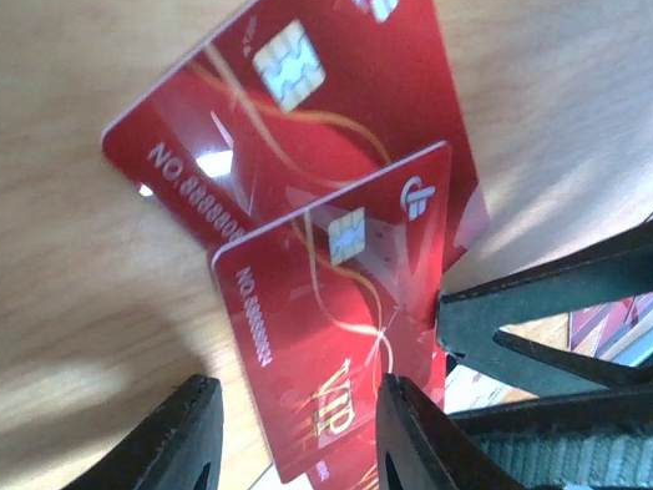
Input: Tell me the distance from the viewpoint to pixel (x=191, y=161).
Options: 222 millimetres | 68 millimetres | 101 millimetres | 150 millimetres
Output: 68 millimetres
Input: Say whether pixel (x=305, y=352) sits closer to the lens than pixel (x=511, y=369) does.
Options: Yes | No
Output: Yes
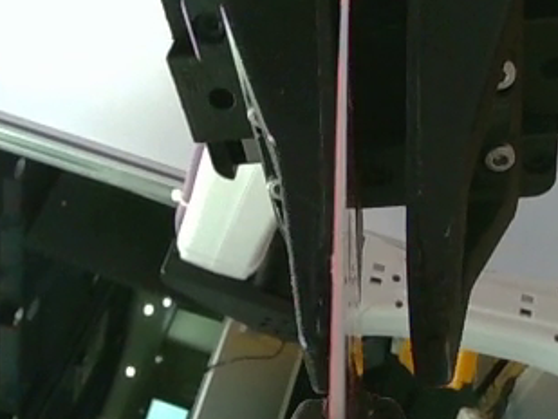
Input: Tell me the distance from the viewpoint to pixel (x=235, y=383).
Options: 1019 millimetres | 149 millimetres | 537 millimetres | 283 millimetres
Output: 1019 millimetres
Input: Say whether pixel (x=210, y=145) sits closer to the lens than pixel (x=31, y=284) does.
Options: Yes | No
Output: Yes
